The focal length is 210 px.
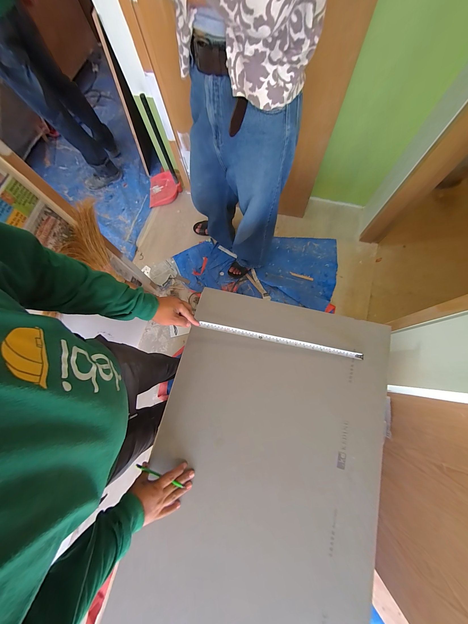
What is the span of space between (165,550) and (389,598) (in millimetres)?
1156

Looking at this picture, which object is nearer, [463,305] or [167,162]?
[463,305]

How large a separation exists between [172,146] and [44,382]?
1.590m

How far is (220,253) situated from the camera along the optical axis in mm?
1444

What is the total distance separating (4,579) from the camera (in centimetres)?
16.5

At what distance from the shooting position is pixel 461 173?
1421 mm

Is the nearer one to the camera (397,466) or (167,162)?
(397,466)

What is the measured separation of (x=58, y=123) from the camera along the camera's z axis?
1.348m

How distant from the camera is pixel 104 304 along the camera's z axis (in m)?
0.428

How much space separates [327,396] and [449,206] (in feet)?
5.642

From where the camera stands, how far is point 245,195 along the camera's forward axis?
0.752 meters

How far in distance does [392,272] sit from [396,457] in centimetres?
115.3

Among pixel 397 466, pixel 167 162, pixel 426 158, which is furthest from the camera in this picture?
pixel 167 162

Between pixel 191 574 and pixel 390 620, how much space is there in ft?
3.005

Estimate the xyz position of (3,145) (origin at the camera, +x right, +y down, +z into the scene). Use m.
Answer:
(-0.569, -0.410, 0.511)

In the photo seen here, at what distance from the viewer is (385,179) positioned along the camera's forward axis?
1.257 metres

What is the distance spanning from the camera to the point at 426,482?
629 millimetres

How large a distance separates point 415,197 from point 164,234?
4.896ft

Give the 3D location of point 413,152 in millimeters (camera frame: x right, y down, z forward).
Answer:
(943, -840, 1093)

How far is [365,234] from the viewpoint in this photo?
131.6cm

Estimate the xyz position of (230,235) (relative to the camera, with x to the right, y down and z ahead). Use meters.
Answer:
(-0.022, -0.486, 1.315)

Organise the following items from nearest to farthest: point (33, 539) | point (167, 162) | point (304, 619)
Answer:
point (33, 539) → point (304, 619) → point (167, 162)

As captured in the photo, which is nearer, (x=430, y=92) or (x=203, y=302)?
(x=203, y=302)
